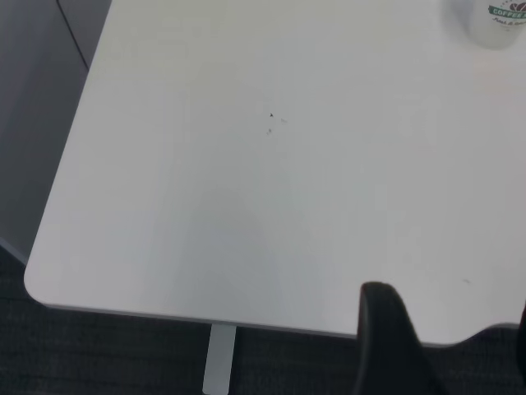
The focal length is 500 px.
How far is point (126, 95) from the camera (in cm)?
58.0
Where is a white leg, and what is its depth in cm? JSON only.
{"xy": [216, 383], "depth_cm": 119.4}
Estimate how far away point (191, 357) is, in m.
1.25
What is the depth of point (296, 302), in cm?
47.4
